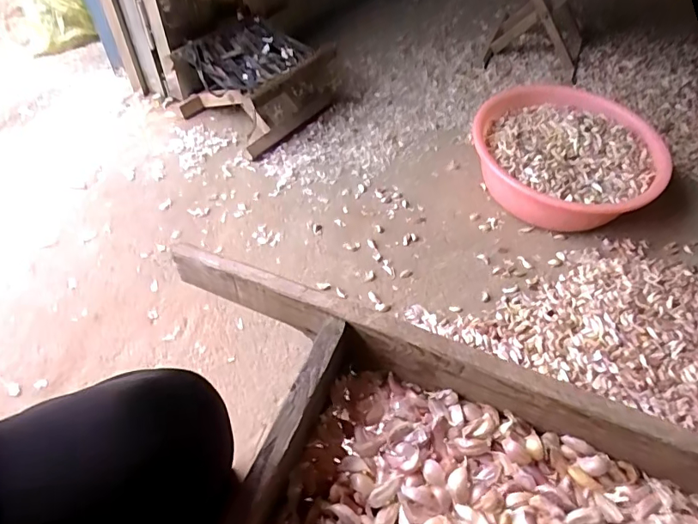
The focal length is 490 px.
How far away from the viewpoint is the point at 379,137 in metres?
1.063

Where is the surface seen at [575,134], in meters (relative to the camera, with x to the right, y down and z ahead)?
(0.455, -0.256, 0.985)

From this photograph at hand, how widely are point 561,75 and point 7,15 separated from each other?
66.17 inches

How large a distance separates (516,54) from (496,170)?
24.67 inches

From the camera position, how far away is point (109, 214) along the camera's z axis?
0.931 meters

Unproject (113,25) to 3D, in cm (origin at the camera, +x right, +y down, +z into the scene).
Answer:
(-51.8, -52.1, 108.1)

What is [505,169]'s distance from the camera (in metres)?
0.936

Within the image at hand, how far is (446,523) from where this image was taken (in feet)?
1.113

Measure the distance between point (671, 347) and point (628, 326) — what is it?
0.234 feet

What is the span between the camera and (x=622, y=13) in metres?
1.467

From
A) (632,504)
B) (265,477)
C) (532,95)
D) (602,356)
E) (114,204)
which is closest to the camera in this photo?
(265,477)

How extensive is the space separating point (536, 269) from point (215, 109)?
0.758 meters

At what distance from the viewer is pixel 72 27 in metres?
1.323

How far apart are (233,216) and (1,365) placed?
0.450m

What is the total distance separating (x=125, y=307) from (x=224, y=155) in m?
0.379

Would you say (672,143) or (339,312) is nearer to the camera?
(339,312)

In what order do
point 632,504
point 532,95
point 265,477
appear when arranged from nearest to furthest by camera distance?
point 265,477 → point 632,504 → point 532,95

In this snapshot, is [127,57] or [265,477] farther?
[127,57]

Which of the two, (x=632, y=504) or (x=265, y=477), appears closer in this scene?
(x=265, y=477)

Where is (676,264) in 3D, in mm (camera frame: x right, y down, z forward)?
(619, 4, 926)

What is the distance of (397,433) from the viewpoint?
387 millimetres

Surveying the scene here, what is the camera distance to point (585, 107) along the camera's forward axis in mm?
1059

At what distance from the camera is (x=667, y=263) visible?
929 millimetres
